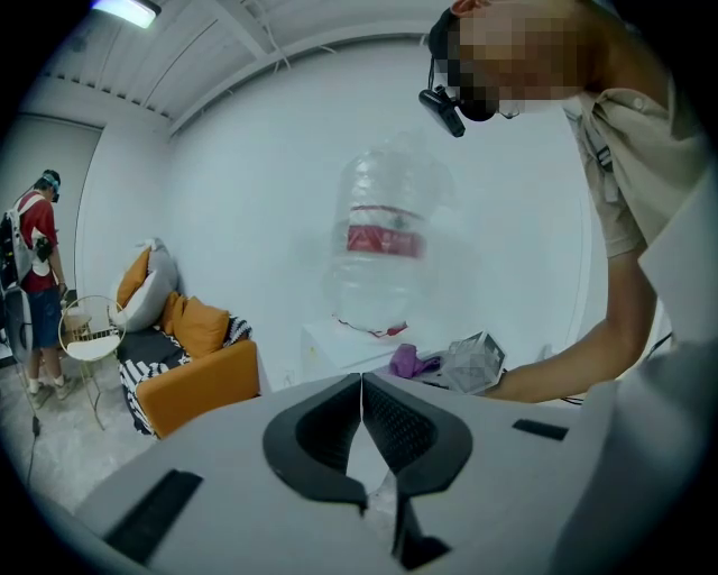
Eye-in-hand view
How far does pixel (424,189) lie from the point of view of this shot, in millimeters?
379 mm
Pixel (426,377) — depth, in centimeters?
29.6 cm
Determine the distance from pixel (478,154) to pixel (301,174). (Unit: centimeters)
88.1 cm
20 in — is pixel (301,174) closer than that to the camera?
no
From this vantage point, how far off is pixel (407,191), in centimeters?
35.3 cm
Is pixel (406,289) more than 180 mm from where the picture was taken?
yes
